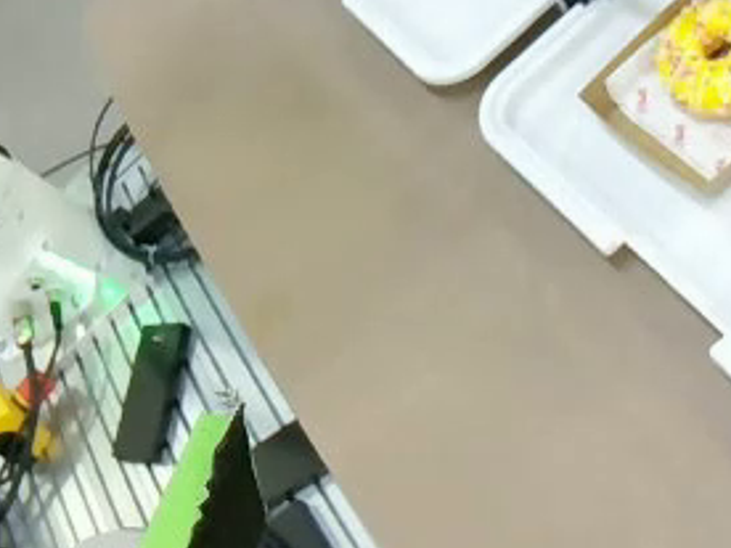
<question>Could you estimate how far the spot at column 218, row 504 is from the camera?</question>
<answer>13.0 cm</answer>
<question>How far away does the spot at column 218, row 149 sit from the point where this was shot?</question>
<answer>88.4 cm</answer>
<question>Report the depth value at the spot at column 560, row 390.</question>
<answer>60.8 cm</answer>
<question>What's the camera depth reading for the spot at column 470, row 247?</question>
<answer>69.2 cm</answer>
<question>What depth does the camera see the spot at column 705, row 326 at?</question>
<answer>57.2 cm</answer>
